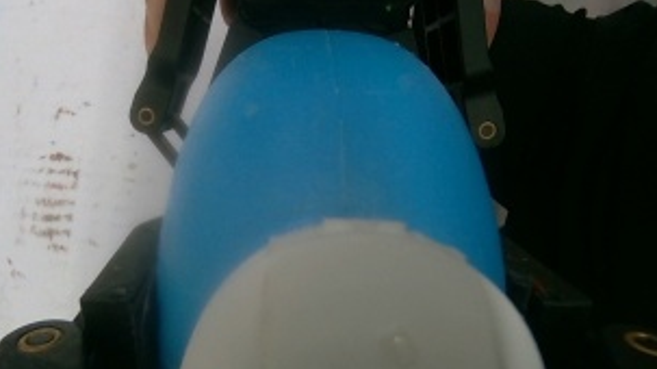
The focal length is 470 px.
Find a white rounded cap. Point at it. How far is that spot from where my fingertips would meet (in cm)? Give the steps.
Where the fingertips would meet: pixel (305, 249), depth ≈ 11.4 cm
White rounded cap: pixel (361, 365), depth ≈ 5.3 cm
Ahead = object depth - fingertip depth = 5.3 - 11.4 = -6.1 cm
Right of the fingertips ≈ 0.1 cm
Down from the fingertips ≈ 0.9 cm
Total distance = √(ahead² + right² + down²) = √((-6.1)² + 0.1² + 0.9²) = 6.2 cm
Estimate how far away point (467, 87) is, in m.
0.130
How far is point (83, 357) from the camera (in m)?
0.068
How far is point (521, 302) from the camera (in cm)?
7.8
